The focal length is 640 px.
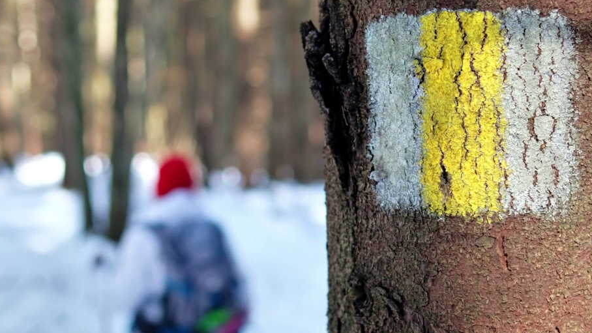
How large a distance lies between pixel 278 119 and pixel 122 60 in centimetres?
505

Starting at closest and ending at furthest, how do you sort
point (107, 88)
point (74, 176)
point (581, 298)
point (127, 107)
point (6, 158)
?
point (581, 298)
point (127, 107)
point (74, 176)
point (6, 158)
point (107, 88)

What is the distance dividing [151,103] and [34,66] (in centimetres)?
433

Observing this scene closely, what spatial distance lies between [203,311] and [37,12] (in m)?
16.3

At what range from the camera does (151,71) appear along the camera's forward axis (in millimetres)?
15276

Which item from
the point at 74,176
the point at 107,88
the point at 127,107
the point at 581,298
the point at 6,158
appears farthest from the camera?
the point at 107,88

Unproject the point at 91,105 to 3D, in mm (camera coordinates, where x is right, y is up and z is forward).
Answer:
(-6254, 1871, 19786)

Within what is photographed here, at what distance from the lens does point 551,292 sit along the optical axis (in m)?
0.86

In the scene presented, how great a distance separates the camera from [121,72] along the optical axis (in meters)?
8.46

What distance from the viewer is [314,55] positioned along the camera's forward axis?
1.01 meters

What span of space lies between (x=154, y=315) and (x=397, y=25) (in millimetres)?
2521

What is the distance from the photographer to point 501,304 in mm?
877

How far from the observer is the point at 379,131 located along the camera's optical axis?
0.97m

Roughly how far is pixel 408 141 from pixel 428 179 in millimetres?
63

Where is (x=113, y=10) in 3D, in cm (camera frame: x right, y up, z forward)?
(-422, 361, 1498)

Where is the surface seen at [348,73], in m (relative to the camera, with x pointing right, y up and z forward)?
(0.08, 0.14, 1.00)

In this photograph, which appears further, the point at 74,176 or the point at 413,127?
the point at 74,176

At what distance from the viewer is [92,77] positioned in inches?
782

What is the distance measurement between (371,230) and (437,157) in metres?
0.16

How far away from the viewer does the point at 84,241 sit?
30.3 ft

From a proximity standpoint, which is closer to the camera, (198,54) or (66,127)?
(66,127)

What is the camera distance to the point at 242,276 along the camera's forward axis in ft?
11.0
